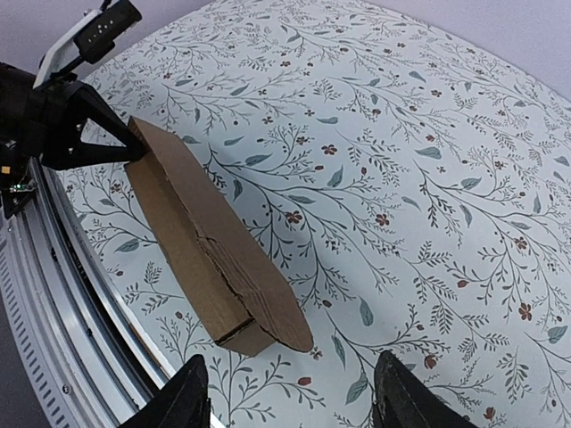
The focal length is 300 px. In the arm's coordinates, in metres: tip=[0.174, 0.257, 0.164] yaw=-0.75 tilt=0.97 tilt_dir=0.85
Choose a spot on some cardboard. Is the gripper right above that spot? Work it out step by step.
Cardboard: at (244, 303)
Where the gripper would land: (299, 372)
Gap right in the picture ≈ -0.024 m
Gap up in the picture ≈ 0.035 m
Picture right, in the arm's axes = (cos(yaw), sin(yaw)) = (cos(-0.75), sin(-0.75)) = (0.732, -0.682)
Picture up, in the arm's axes = (-sin(yaw), cos(yaw)) = (0.682, 0.732)
Move = gap right × picture right + gap up × picture up = -0.024 × (0.732, -0.682) + 0.035 × (0.682, 0.732) = (0.006, 0.042) m
New position = tip + move = (0.174, 0.257) + (0.006, 0.042) = (0.180, 0.299) m
Distance to move = √(0.006² + 0.042²) = 0.042 m
Lined up (within 0.02 m)? 0.042 ≥ 0.02, so no
